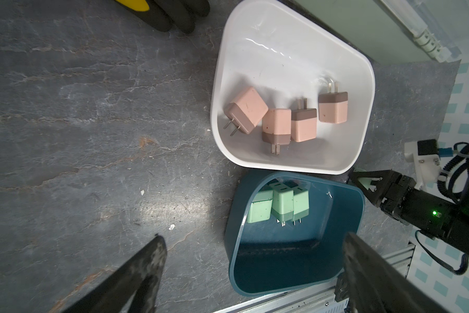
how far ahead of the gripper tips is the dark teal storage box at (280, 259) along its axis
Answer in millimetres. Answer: 129 mm
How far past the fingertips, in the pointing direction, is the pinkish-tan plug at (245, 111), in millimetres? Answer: 160 mm
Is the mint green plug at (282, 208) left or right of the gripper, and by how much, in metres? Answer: Right by 0.048 m
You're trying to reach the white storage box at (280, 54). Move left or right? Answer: Right
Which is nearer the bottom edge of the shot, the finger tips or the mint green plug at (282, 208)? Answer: The finger tips
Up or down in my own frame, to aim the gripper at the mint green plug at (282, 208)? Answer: Down
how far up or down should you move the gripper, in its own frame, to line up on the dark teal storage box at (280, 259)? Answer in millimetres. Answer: Down by 202 mm
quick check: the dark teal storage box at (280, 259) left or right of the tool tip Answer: Right
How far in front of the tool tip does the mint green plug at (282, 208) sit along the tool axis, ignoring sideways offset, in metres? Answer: 0.144 m
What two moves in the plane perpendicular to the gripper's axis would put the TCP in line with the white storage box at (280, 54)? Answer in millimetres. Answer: Right by 43 mm, then up by 92 mm
